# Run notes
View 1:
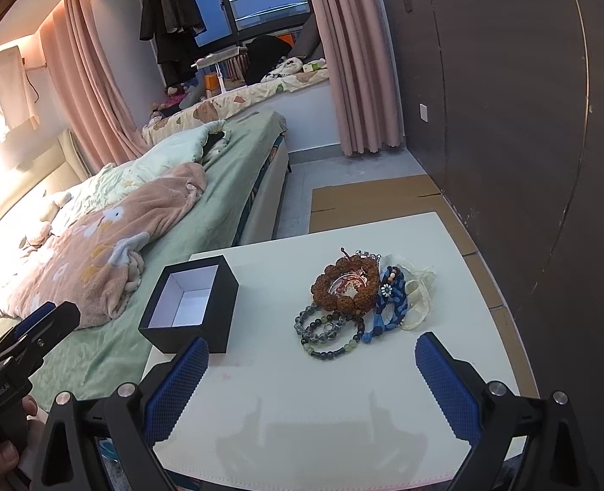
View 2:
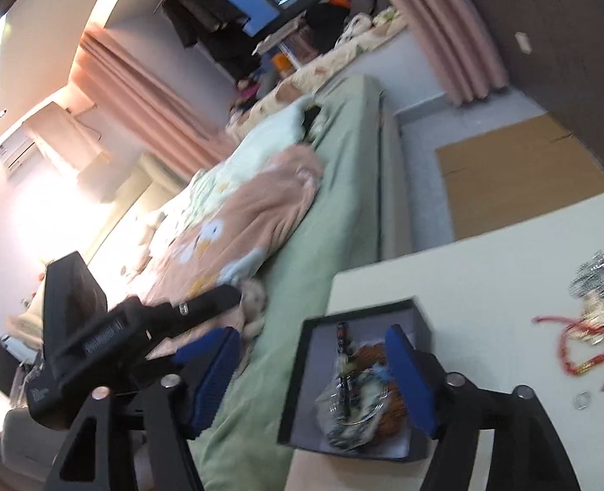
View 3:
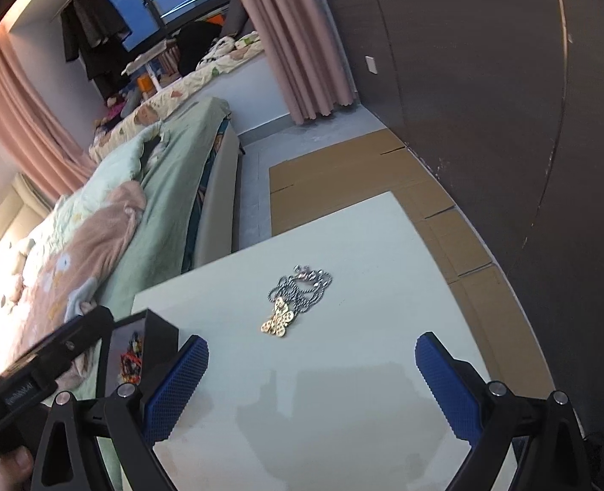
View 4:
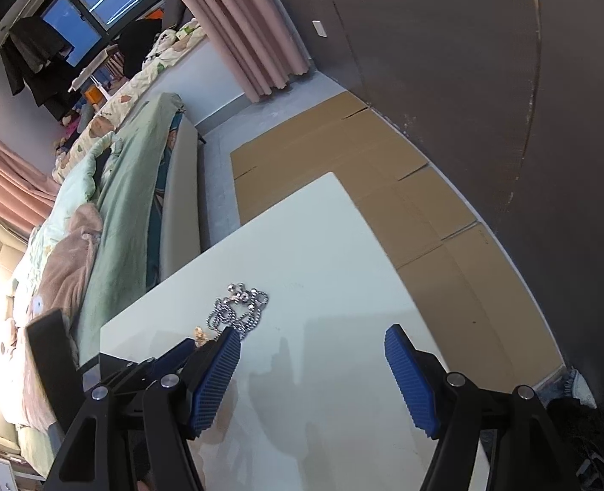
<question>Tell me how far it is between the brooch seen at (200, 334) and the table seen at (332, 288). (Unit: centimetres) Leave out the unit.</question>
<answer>13.9</answer>
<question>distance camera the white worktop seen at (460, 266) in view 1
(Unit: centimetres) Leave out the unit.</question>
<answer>29.6</answer>
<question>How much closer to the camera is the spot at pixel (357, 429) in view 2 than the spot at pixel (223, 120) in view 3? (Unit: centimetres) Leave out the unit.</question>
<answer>119.7</answer>
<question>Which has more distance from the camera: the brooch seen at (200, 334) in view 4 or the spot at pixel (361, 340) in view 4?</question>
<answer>brooch seen at (200, 334) in view 4</answer>
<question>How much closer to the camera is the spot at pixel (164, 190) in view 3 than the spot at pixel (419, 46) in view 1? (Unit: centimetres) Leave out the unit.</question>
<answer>24.5</answer>
